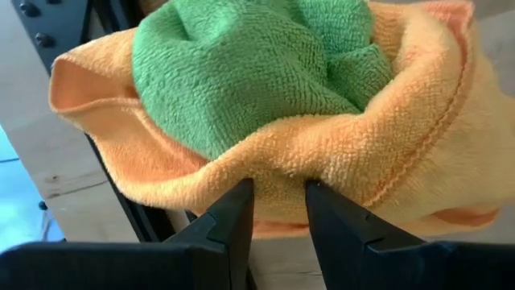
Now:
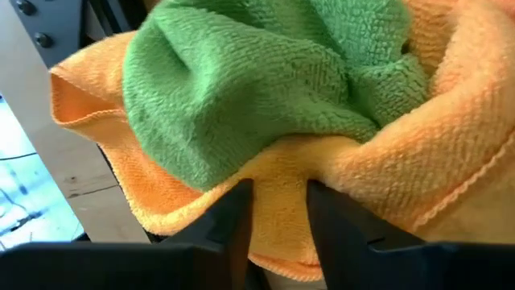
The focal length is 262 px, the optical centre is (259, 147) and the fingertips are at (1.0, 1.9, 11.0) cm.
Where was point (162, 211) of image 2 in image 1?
[155, 183]
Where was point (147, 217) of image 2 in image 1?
[138, 189]
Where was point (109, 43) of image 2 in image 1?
[115, 35]
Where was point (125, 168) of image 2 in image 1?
[117, 157]
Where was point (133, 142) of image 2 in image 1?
[131, 131]
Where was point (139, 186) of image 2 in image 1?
[130, 166]
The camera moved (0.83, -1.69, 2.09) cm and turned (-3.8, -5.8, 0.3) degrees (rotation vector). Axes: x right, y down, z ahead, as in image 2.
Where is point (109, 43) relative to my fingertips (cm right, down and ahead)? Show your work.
Match in image 1: (115, 35)
Lens distortion: small
With the camera's turn undone = (115, 35) rotated by (3.8, 5.8, -0.3) degrees = (144, 21)
Shift in x = 144 - 109 = 35 px
Pixels from centre = 144 - 259 = -115 px
Depth = (focal length × move right - pixels from centre × move ahead) / shift = (262 × 0.83 - (-115) × 2.09) / 35 = (217.46 - (-240.35)) / 35 = 457.81 / 35 = 13.1 cm
Right of the camera = (x - centre x) × depth / focal length = (109 - 259) × 13.1 / 262 = -7.5 cm
Down from the camera = (y - centre y) × depth / focal length = (43 - 147) × 13.1 / 262 = -5.2 cm
From the fingertips = (right, down, depth) - fingertips = (-7.5, -5.2, 13.1) - (1.0, 1.9, 11.0) = (-8.5, -7.1, 2.1) cm
If I closed now, would that point be between the fingertips? no
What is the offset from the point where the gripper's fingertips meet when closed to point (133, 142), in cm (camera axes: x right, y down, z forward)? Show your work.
Match in image 1: (131, 131)
Lens distortion: small
With the camera's turn undone = (131, 131) rotated by (3.8, 5.8, -0.3) degrees = (162, 115)
Shift in x = 162 - 133 = 29 px
Pixels from centre = 162 - 259 = -97 px
Depth = (focal length × move right - pixels from centre × move ahead) / shift = (262 × 0.83 - (-97) × 2.09) / 29 = (217.46 - (-202.73)) / 29 = 420.19 / 29 = 14.5 cm
Right of the camera = (x - centre x) × depth / focal length = (133 - 259) × 14.5 / 262 = -7.0 cm
Down from the camera = (y - centre y) × depth / focal length = (142 - 147) × 14.5 / 262 = -0.3 cm
From the fingertips = (right, down, depth) - fingertips = (-7.0, -0.3, 14.5) - (1.0, 1.9, 11.0) = (-8.0, -2.2, 3.5) cm
If I closed now, would that point be between the fingertips? no
